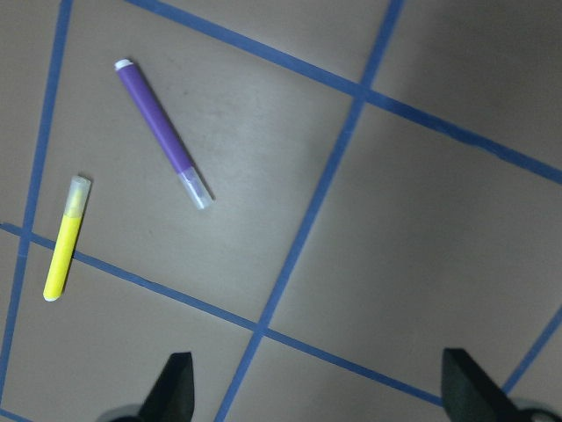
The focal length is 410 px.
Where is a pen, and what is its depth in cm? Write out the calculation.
Location: (127, 70)
Opposite edges: (121, 60), (208, 205)
Size in pixels = √((208 − 121)² + (205 − 60)²) = 169 px
Physical size ≈ 13.5 cm
Distance from the camera = focal length × physical size ÷ size in pixels = 410 × 13.5 ÷ 169 = 32.8 cm
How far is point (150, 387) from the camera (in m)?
0.438
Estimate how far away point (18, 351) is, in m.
0.438
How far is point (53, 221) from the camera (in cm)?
38.3
